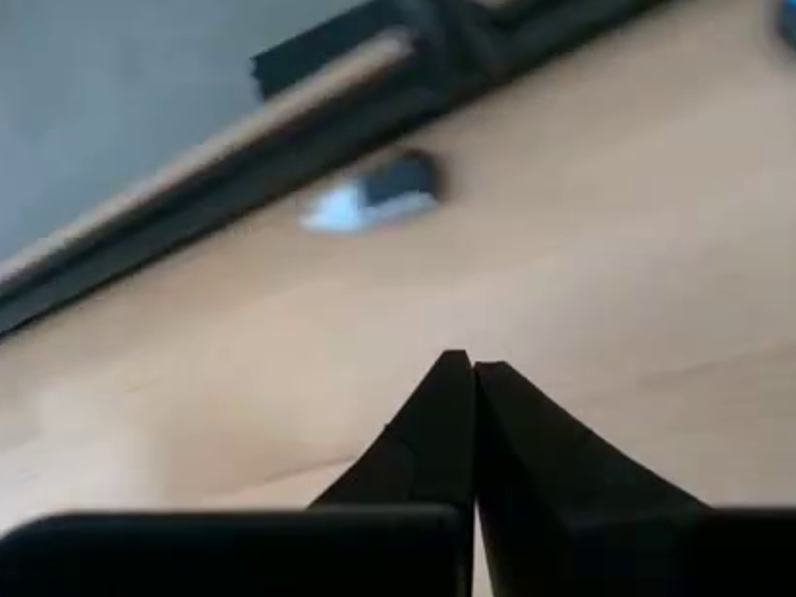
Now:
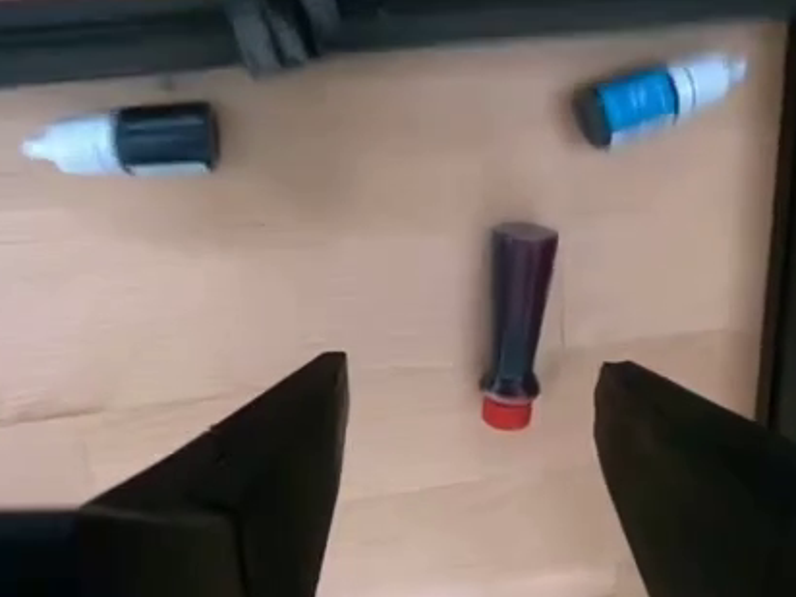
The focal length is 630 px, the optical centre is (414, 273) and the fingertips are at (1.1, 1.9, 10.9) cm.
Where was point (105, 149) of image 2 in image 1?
[353, 202]
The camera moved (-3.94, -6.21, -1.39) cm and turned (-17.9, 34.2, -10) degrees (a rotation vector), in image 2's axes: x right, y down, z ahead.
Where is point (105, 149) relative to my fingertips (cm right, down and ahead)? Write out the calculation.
Same point in image 1: (353, 202)
Lens distortion: small
Corrected for the turn = (353, 202) rotated by (17.9, -34.2, 10) degrees = (-103, -133)
Parallax in y = -133 − 149 = -282 px
Pixels from centre = -133 − 273 = -406 px
Depth = (focal length × move down − pixels from centre × move ahead) ÷ parallax = (630 × (-6.21) − (-406) × (-1.39)) ÷ (-282) = (-3912.3 − 564.34) ÷ (-282) = -4476.64 ÷ (-282) = 15.9 cm
Right of the camera = (x − centre x) × depth ÷ focal length = (105 − 414) × 15.9 ÷ 630 = -7.8 cm
Down from the camera = (y − centre y) × depth ÷ focal length = (149 − 273) × 15.9 ÷ 630 = -3.1 cm
From the fingertips = (right, down, depth) − fingertips = (-7.8, -3.1, 15.9) − (1.1, 1.9, 10.9) = (-8.9, -5.0, 5.0) cm
Would closing now pinch that exact spot? no
